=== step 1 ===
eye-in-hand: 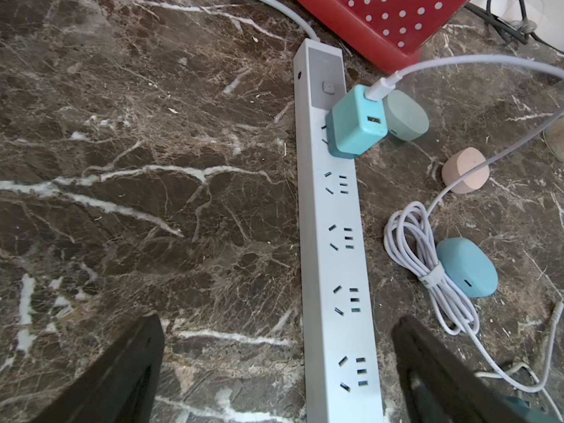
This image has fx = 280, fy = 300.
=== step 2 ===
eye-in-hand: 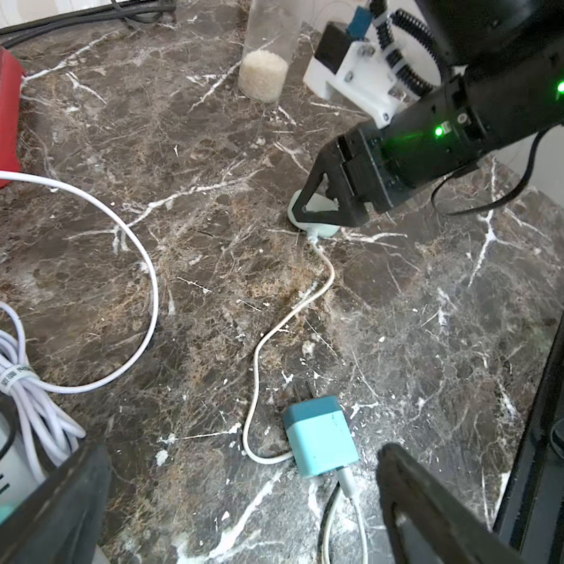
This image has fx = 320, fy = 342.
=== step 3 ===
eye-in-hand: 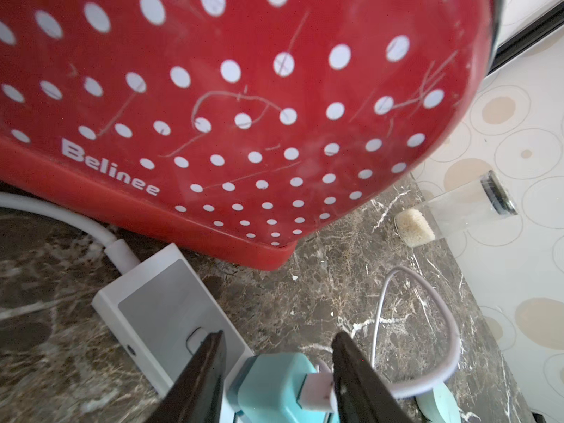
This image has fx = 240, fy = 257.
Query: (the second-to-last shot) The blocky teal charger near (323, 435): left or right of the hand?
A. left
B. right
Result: B. right
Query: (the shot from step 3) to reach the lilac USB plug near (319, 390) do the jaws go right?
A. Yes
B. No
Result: A. Yes
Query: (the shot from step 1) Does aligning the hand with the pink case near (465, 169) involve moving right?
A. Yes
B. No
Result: A. Yes
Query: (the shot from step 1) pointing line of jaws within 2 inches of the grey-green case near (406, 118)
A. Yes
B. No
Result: B. No
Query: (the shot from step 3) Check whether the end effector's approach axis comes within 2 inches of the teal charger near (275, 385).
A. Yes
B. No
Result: A. Yes
